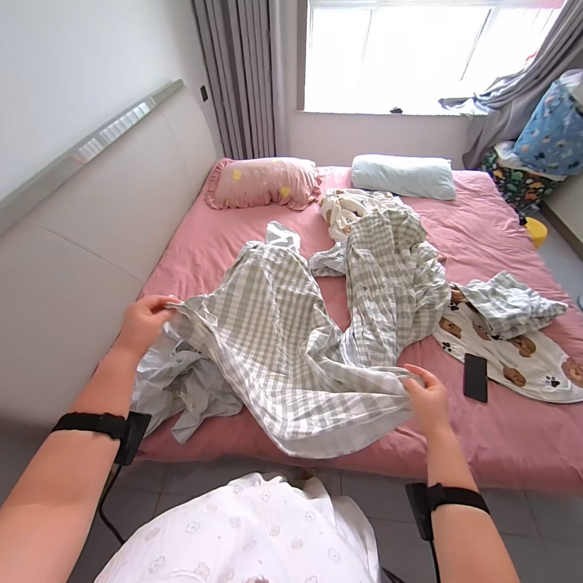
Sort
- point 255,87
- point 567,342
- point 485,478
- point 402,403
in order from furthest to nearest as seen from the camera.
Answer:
point 255,87
point 567,342
point 485,478
point 402,403

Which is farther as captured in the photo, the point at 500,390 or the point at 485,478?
the point at 500,390

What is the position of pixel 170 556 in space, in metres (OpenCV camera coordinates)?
(-0.098, 0.216, 0.203)

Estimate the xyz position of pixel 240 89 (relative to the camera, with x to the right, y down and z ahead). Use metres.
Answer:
(-0.435, -1.738, 2.140)

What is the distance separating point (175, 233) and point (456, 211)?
5.519 feet

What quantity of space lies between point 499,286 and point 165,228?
168.9 centimetres

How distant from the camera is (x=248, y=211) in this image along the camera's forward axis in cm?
152.9

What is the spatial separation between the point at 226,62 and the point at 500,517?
331.7cm

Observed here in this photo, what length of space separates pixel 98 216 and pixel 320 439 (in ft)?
3.650

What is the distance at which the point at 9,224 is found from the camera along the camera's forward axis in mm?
701

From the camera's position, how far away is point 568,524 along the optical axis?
0.985 meters

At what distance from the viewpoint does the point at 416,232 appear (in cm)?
114.4

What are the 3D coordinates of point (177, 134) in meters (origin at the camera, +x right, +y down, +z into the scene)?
(-0.643, -0.886, 1.407)

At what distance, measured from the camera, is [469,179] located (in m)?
1.766

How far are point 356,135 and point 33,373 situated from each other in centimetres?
277.9

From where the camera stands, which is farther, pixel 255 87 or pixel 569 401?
pixel 255 87

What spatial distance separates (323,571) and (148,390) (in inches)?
28.90

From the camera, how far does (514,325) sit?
3.048ft

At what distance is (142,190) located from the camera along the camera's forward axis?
1180 millimetres

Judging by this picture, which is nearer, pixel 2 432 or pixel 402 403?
pixel 402 403

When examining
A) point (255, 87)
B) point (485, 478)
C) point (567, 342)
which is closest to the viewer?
point (485, 478)

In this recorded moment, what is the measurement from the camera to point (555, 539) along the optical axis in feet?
3.265

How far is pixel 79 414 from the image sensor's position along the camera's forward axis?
32.9cm
